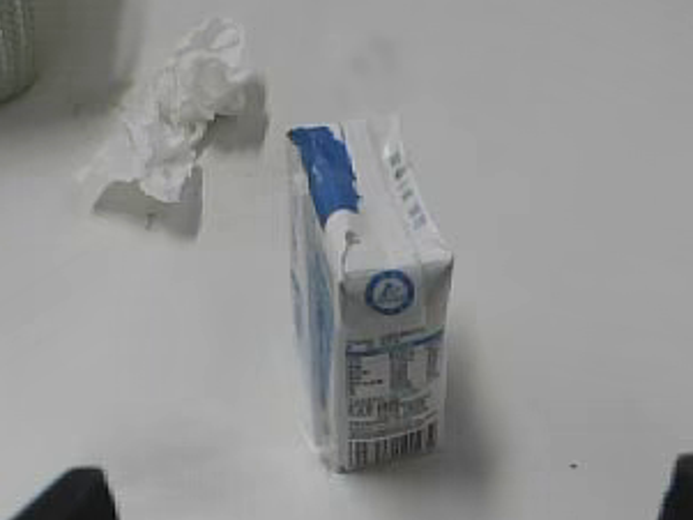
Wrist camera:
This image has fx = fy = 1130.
**Question:** Which is closer to the camera if you compare the milk @ 367,307 and point 544,150?
**Answer:** In the comparison between the milk @ 367,307 and point 544,150, the closer to the camera is the milk @ 367,307.

**Question:** what is distance of point 457,348 to the camera
(in inches) Round it.
**Answer:** Relative to the camera, point 457,348 sits at a depth of 16 inches.

**Question:** What depth does the camera see point 263,357 at? (in inches) Round it.
**Answer:** The camera sees point 263,357 at a depth of 16 inches.

**Question:** How far away from the viewer does point 468,274 sit? (in inches) Round it.
**Answer:** In this image, the depth of point 468,274 is roughly 17 inches.

